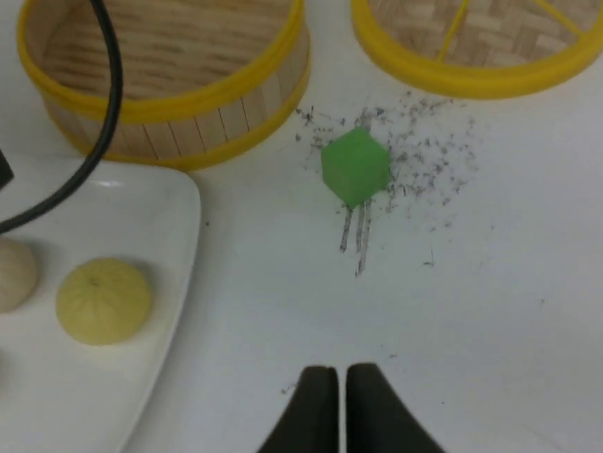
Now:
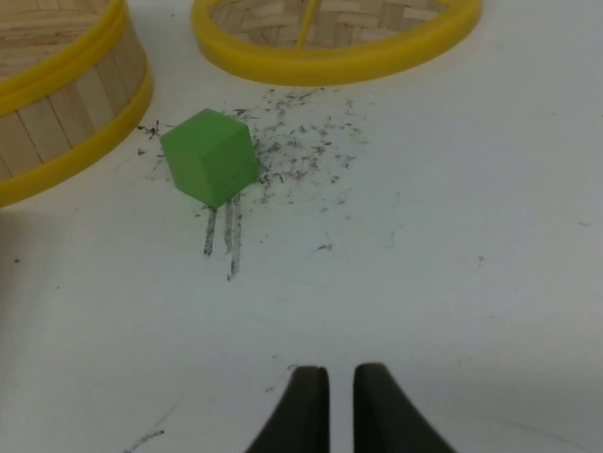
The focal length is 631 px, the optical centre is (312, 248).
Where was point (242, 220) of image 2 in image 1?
[371, 224]
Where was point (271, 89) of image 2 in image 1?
[408, 92]
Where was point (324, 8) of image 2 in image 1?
[469, 21]
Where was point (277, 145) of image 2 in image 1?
[405, 155]
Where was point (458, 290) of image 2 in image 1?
[517, 323]
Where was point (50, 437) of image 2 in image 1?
[233, 368]
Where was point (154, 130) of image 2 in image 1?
[309, 116]
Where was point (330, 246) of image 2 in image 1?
[432, 262]
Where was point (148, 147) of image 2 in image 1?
[304, 134]
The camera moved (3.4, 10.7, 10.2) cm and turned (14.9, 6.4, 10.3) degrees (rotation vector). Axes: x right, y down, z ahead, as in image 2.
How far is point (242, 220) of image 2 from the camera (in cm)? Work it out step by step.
Same point in image 1: (371, 224)
Lens distortion: small
Corrected for the turn = (371, 224) rotated by (-14.9, -6.4, -10.3) degrees = (311, 385)
Disparity in y = 385 - 220 = 165 px
Pixels from centre = 385 - 248 = 137 px
Depth = (focal length * move down - pixels from centre * move ahead) / disparity = (631 * 10.7 - 137 * 10.2) / 165 = (6751.7 - 1397.4) / 165 = 5354.3 / 165 = 32.5 cm
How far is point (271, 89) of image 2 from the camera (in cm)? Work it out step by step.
Same point in image 1: (408, 92)
Lens distortion: small
Corrected for the turn = (408, 92) rotated by (-14.9, -6.4, -10.3) degrees = (321, 251)
Disparity in y = 251 - 89 = 162 px
Pixels from centre = 251 - 248 = 3 px
Depth = (focal length * move down - pixels from centre * move ahead) / disparity = (631 * 10.7 - 3 * 10.2) / 162 = (6751.7 - 30.6) / 162 = 6721.1 / 162 = 41.5 cm
